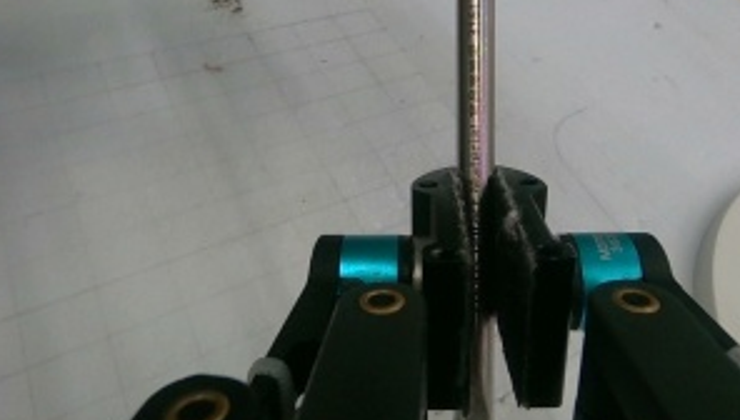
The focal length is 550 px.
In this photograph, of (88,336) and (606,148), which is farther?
(606,148)

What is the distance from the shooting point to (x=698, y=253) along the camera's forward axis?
22.5cm

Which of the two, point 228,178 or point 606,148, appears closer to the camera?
point 228,178

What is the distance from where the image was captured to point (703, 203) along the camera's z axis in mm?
243

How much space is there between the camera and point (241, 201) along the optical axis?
225 millimetres

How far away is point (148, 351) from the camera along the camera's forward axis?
0.187m

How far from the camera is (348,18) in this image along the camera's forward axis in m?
0.303

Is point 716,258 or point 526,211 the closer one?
point 526,211

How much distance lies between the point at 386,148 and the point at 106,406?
0.144 m

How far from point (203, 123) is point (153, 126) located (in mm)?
21

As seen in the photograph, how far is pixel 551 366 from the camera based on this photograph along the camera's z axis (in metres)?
0.080

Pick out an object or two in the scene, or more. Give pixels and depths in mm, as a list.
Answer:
- shaft [476,46]: 97 mm

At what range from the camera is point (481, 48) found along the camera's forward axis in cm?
9.7

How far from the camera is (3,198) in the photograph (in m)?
0.218

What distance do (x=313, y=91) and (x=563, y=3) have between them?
0.591 feet

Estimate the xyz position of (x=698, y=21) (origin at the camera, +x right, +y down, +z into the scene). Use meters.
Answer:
(0.217, -0.125, 0.336)

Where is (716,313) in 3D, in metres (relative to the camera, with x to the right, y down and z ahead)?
(0.131, 0.040, 0.196)

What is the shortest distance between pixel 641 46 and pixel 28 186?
1.061 ft
